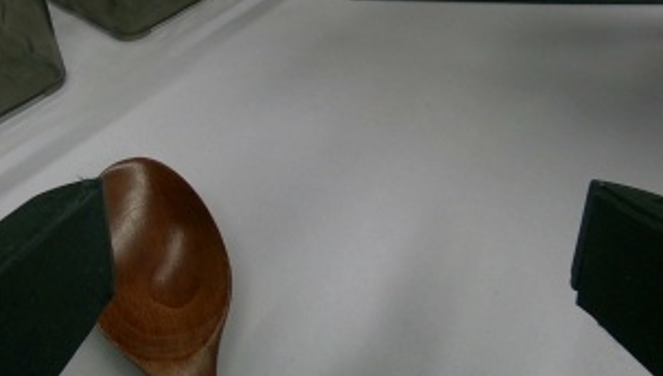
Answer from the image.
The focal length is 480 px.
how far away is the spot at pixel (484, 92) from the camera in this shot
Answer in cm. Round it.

Around 23 cm.

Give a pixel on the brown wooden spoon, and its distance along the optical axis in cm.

(169, 280), 14 cm

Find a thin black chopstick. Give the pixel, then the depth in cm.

This photo doesn't show any thin black chopstick.

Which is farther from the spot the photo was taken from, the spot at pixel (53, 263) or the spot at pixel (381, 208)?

The spot at pixel (381, 208).

